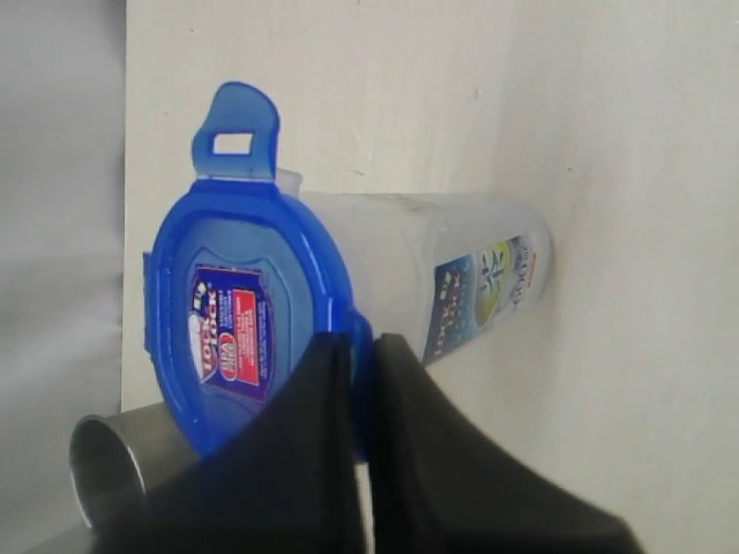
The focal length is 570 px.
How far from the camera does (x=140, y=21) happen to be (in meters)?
0.46

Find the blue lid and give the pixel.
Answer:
(232, 328)

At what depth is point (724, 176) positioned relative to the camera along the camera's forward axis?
0.741ft

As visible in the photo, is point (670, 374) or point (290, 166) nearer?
point (670, 374)

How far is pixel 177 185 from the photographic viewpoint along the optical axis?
0.46 metres

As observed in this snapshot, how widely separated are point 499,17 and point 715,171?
0.385 ft

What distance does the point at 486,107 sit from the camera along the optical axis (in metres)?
0.28

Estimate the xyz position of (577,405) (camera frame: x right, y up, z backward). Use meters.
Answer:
(0.103, -0.075, -0.279)

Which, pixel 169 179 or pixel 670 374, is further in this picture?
pixel 169 179

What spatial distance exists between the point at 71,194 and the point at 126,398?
0.21m

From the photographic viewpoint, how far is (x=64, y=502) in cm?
54.1

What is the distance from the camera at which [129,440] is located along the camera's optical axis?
311 mm

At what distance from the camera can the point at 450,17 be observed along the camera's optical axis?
0.29 metres

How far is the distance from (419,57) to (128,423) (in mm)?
258

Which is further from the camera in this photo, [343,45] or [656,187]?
[343,45]

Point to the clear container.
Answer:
[428,271]

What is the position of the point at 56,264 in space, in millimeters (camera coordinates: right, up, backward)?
(-263, -12, -485)

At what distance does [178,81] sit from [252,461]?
1.376ft

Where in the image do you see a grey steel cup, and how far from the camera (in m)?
[110,463], 0.355 m

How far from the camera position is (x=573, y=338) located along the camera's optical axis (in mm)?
275
